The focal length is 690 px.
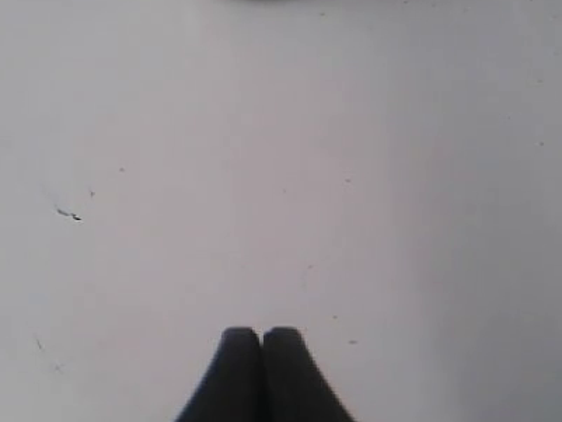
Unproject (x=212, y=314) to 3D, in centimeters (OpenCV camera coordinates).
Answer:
(-3.4, 5.1, 33.8)

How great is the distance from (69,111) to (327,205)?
0.16 meters

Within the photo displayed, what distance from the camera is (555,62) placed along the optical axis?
409mm

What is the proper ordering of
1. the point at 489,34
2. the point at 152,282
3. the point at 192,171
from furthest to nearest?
the point at 489,34
the point at 192,171
the point at 152,282

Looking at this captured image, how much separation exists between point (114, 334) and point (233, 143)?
0.399ft

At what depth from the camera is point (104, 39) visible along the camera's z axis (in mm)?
413

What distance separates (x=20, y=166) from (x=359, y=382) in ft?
0.70

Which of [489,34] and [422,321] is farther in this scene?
[489,34]

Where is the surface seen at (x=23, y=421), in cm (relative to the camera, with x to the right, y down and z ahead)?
(-11.8, 9.6, 31.4)

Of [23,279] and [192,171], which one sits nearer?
[23,279]

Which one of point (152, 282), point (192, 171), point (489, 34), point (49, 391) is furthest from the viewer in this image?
point (489, 34)

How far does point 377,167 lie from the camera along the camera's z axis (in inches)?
14.79

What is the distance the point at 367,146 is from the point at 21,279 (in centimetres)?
19.5

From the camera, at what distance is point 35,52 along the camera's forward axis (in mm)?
408

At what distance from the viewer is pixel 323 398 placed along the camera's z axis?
92 millimetres

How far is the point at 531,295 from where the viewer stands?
0.34 metres

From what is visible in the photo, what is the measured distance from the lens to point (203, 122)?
387mm

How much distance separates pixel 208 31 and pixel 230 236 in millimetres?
138

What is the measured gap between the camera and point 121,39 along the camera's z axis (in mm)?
413

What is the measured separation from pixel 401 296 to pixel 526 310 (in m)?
0.06

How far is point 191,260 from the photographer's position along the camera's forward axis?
35.0 cm

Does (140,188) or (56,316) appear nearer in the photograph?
(56,316)

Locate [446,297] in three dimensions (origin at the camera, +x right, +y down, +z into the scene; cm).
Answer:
(8.1, 4.2, 34.3)
